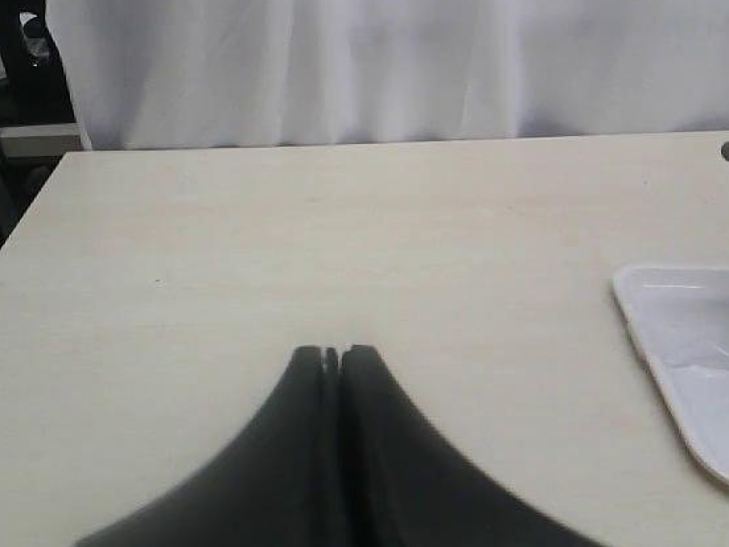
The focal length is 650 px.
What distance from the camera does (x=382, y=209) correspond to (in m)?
0.576

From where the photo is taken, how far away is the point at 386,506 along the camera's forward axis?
2.65 inches

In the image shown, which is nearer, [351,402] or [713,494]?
[351,402]

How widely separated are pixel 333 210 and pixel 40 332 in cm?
25.4

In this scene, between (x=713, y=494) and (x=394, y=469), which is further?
(x=713, y=494)

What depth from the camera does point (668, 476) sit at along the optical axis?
1.118 ft

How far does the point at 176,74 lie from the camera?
0.630 m

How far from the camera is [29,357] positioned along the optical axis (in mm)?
413

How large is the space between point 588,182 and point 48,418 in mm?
491

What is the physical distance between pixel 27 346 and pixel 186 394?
0.121 metres

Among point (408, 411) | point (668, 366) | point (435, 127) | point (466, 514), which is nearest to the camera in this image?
point (466, 514)

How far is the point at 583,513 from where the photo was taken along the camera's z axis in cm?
32.3

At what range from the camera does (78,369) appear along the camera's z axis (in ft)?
1.324

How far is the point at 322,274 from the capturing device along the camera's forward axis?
1.607 feet

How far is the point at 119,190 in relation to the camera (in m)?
0.605

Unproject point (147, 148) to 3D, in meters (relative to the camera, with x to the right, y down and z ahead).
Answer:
(-0.229, -0.132, 0.676)

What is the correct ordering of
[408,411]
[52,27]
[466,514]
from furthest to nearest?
[52,27], [408,411], [466,514]

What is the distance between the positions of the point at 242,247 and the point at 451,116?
292mm

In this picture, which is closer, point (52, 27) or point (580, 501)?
point (580, 501)

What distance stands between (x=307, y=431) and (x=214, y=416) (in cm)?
30.3

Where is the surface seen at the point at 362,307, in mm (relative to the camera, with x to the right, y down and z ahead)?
(-1, 24, 456)

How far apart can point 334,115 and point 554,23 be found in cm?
23.4

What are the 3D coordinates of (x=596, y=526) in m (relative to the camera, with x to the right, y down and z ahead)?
(0.109, 0.119, 0.317)
